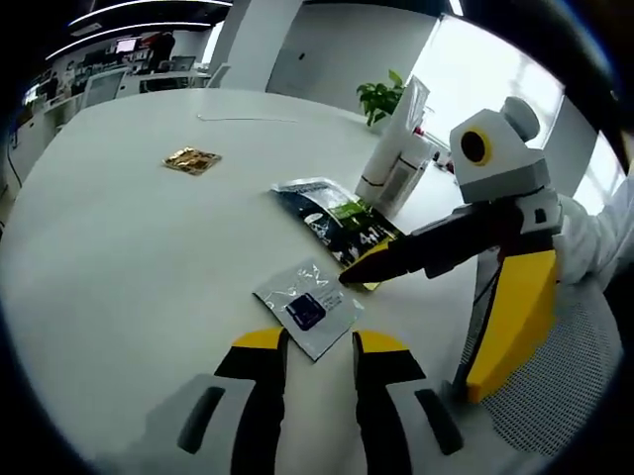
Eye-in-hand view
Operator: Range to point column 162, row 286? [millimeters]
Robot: Roughly 109 mm from the viewpoint.
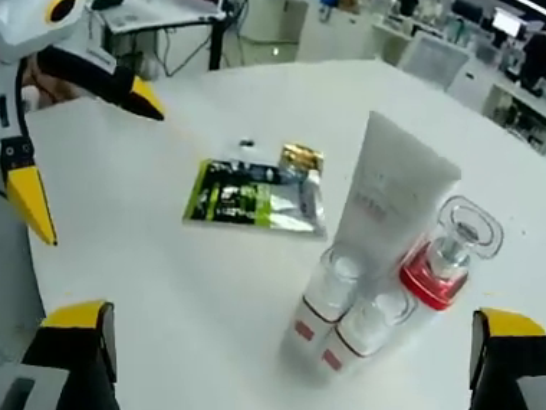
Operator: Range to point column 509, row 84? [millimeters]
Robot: Roughly 1868 mm from the viewpoint.
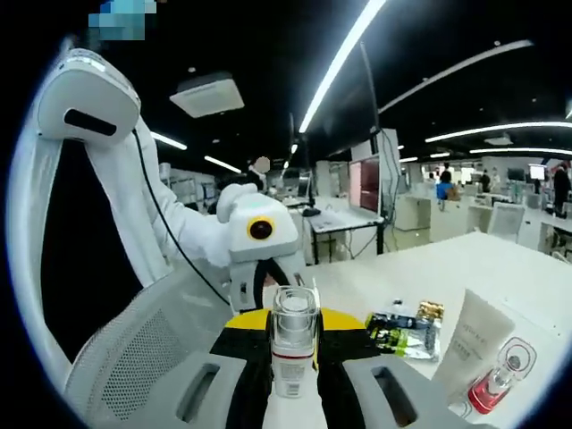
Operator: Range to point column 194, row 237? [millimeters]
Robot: Roughly 300 mm from the viewpoint.
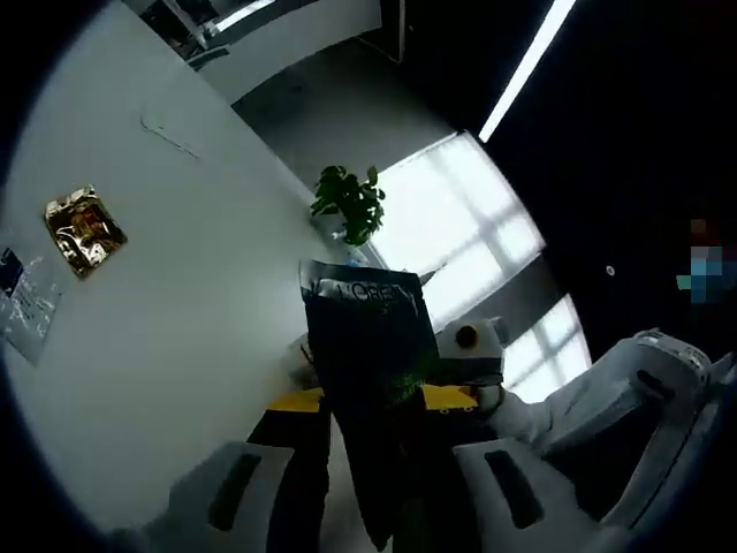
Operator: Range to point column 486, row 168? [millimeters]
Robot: Roughly 2476 mm from the viewpoint.
